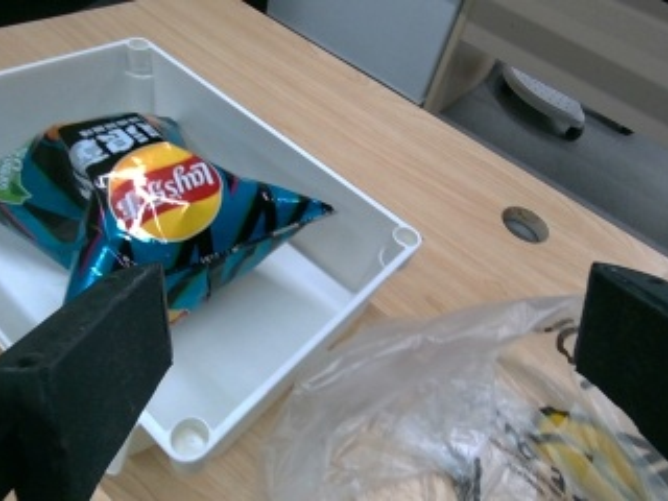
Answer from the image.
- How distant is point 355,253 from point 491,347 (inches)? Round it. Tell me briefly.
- Estimated: 5 inches.
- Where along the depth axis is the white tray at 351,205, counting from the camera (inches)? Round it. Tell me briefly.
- The white tray at 351,205 sits about 12 inches away.
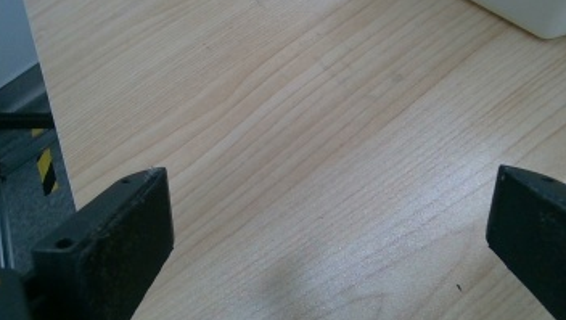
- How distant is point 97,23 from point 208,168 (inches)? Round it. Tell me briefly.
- Estimated: 7 inches.
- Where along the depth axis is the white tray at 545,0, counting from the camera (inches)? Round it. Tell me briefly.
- The white tray at 545,0 sits about 5 inches away.
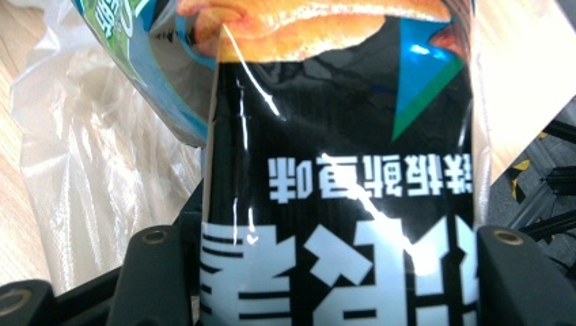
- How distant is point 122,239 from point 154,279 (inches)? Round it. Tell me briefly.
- Estimated: 6 inches.
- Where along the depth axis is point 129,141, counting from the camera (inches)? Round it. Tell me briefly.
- Point 129,141 sits about 8 inches away.
